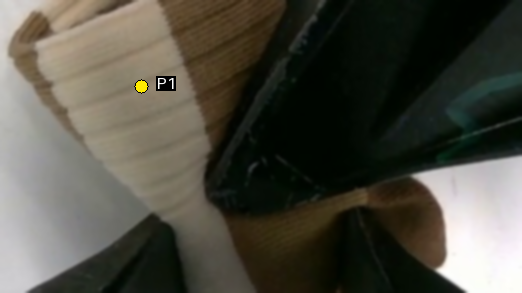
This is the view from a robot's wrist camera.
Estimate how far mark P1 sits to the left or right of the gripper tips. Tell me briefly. 0.021 m left or so.
